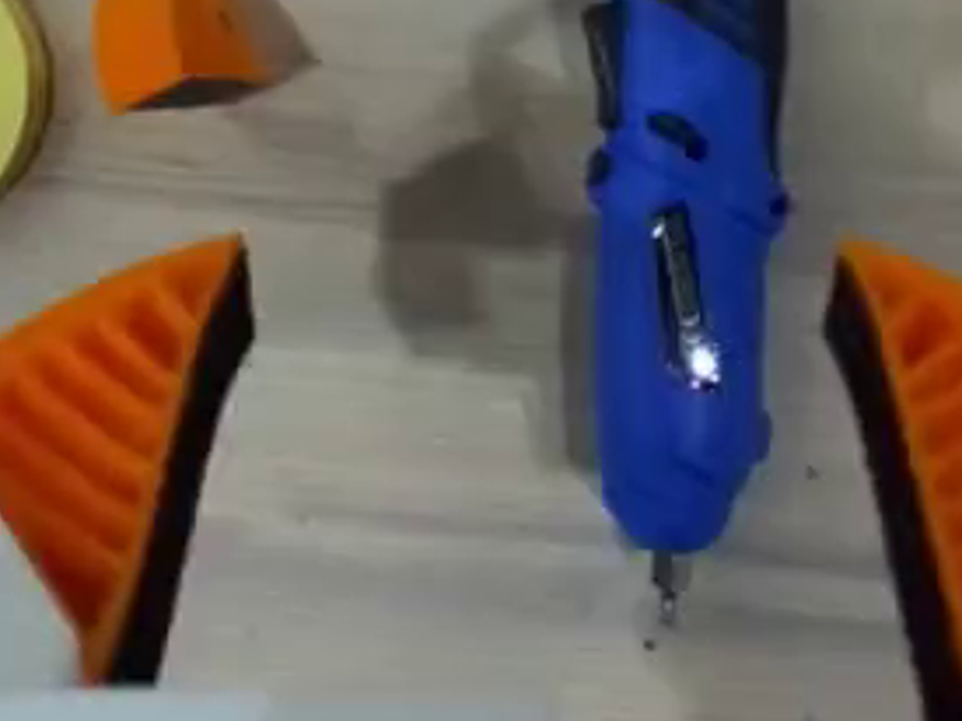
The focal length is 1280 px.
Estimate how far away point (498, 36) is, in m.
0.378
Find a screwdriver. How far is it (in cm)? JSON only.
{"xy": [683, 159], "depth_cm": 34.0}
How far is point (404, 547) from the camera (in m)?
0.393
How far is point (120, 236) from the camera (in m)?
0.387
